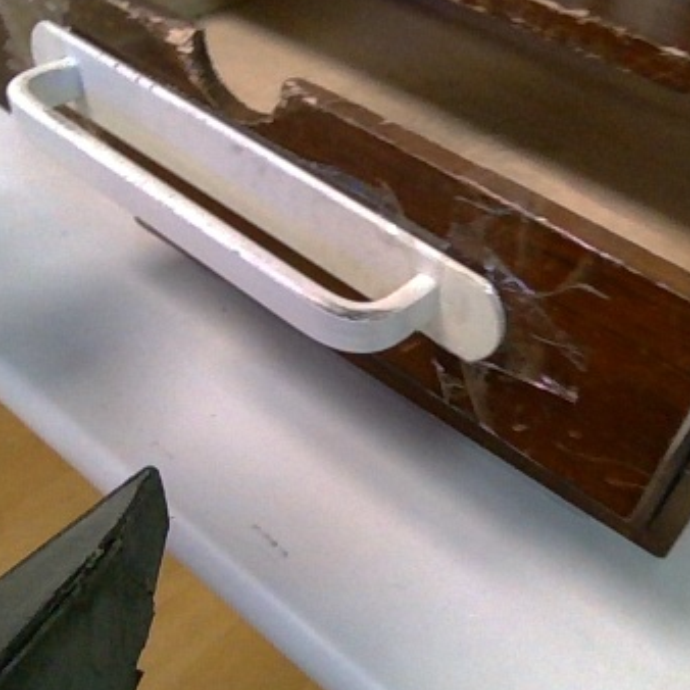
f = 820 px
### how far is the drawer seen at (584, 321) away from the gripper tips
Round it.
approximately 11 centimetres

